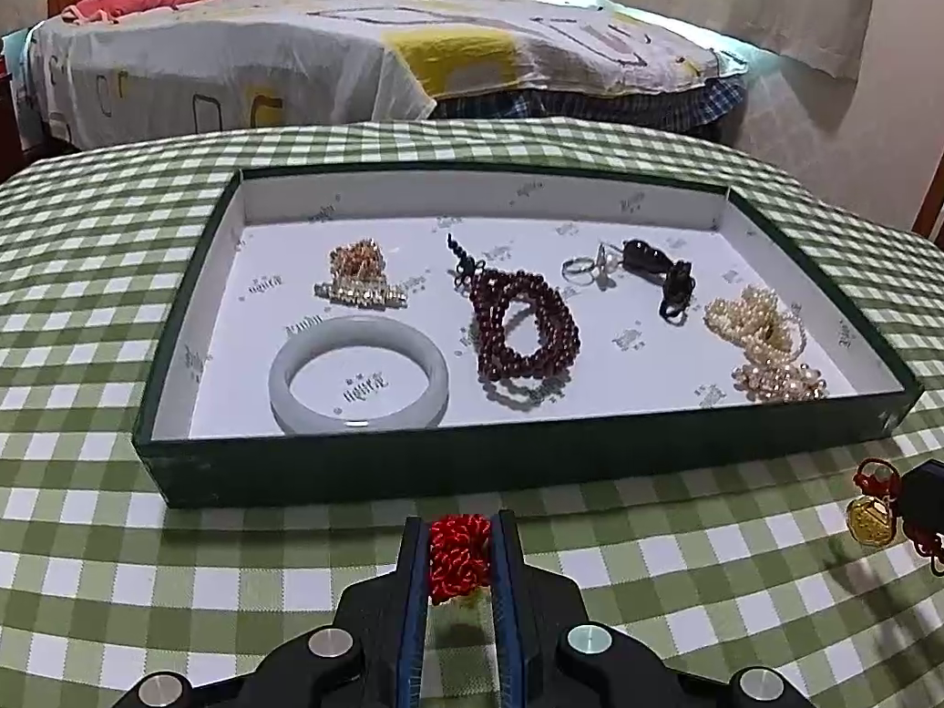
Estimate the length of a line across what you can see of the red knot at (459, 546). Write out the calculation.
True size: about 2.0 cm
Edge pixels: (459, 598), (460, 513)
Size in pixels = sqrt((460 - 459)^2 + (598 - 513)^2) = 85 px
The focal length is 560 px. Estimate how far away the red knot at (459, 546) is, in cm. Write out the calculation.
Depth = focal length * true size / size in pixels = 560 * 2.0 / 85 = 13.2 cm
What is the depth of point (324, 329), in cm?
23.1
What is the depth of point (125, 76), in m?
0.89
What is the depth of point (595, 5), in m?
1.55
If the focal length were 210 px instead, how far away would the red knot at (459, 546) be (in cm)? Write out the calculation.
Depth = focal length * true size / size in pixels = 210 * 2.0 / 85 = 4.9 cm
